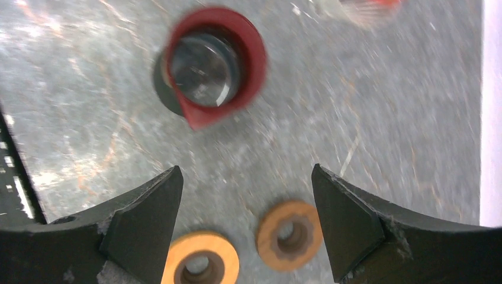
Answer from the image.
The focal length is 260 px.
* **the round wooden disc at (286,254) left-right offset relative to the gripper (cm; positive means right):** +5
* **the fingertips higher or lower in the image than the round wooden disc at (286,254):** higher
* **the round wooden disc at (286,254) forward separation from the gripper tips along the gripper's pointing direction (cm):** 2
